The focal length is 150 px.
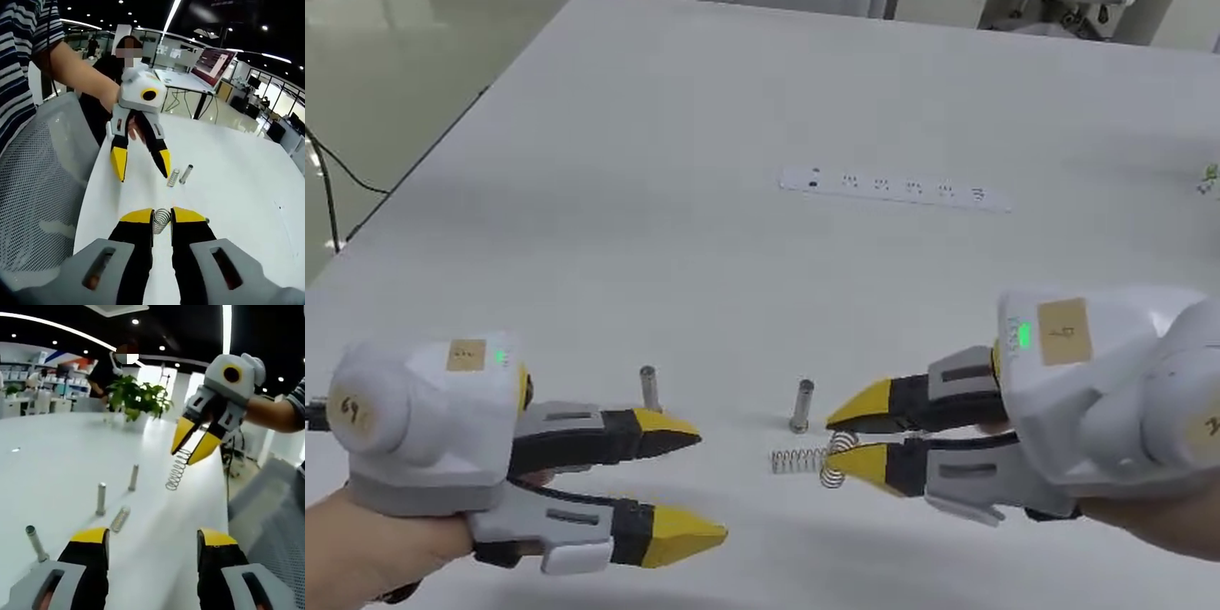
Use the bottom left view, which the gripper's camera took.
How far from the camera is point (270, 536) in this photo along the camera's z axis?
17.9 centimetres

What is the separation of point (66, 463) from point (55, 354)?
17.072 ft

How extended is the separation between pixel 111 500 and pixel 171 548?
137 millimetres

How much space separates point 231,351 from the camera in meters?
2.605

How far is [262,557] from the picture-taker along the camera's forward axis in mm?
156

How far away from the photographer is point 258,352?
2129 mm

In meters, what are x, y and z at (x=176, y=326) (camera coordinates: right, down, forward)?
(0.519, -2.913, 2.478)

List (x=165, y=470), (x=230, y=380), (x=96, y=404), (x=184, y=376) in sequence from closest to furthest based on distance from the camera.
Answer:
(x=230, y=380), (x=165, y=470), (x=96, y=404), (x=184, y=376)

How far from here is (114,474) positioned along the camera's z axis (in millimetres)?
367

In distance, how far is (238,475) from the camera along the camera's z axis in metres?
2.819

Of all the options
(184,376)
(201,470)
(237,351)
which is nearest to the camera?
(201,470)

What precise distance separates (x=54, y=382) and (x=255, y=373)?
4491 mm

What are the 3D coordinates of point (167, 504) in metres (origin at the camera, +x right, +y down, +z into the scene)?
(0.030, 0.094, 0.303)

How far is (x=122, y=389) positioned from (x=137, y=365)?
495.5 centimetres

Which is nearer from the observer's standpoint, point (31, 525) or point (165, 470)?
point (31, 525)

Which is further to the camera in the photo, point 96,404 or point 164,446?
point 96,404

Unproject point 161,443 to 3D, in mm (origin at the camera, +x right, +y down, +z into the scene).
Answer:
(45, -71, 770)

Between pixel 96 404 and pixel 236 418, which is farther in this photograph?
pixel 96 404

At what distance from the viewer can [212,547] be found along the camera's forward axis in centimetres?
7.8

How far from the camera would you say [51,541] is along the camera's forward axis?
150mm

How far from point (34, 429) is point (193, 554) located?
0.741 metres

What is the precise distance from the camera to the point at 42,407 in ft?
6.722

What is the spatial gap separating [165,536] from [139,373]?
220.96 inches
